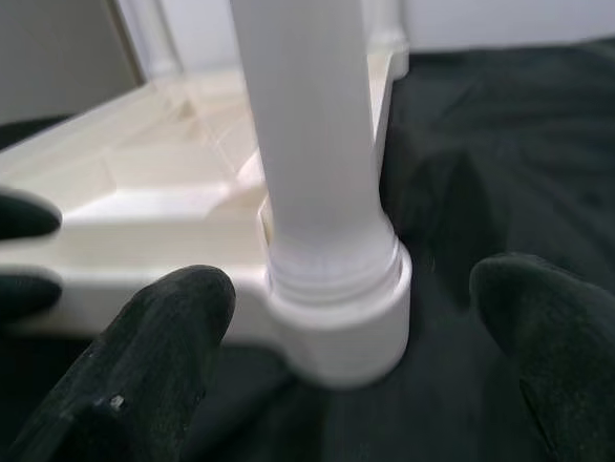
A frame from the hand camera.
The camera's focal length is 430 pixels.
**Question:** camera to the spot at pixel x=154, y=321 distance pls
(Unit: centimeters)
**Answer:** approximately 7.0cm

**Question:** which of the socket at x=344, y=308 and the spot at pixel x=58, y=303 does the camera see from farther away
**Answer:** the spot at pixel x=58, y=303

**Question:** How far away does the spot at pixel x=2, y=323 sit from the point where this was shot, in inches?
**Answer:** approximately 7.2in

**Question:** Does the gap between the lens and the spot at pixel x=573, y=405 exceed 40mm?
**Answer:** yep

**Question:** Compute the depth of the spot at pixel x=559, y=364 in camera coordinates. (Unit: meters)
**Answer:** approximately 0.071m

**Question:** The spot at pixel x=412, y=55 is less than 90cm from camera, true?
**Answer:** yep

